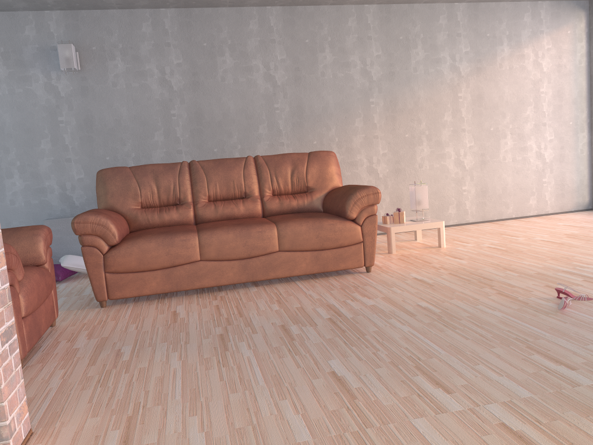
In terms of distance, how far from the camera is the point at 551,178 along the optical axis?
613 centimetres

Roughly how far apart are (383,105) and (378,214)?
3.90 ft

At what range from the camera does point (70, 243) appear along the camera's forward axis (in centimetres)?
487

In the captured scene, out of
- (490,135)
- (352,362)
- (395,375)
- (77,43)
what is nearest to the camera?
(395,375)

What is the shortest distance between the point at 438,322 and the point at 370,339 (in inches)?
16.3

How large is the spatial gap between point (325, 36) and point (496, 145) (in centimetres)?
232

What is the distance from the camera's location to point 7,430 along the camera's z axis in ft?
5.28

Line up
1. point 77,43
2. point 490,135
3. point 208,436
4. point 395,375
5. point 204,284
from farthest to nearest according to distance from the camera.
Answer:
point 490,135 → point 77,43 → point 204,284 → point 395,375 → point 208,436

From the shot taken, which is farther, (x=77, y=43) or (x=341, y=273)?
(x=77, y=43)

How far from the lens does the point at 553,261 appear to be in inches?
148

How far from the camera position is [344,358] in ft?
7.41

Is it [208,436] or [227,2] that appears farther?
[227,2]

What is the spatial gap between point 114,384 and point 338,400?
0.98 metres

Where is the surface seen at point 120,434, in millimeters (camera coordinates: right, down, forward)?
(-601, 723, 1750)

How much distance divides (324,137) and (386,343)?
3.43m

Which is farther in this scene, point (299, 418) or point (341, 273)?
point (341, 273)

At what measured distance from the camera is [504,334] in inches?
94.0

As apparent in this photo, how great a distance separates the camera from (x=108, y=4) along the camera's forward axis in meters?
4.76

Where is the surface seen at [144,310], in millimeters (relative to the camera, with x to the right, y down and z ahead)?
(-991, 572, 3349)

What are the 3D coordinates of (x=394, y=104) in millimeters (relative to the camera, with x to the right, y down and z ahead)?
(1074, -1289, 5618)

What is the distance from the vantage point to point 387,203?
5705 mm

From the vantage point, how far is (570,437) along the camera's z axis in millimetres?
1511

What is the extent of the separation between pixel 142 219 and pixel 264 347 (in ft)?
6.57
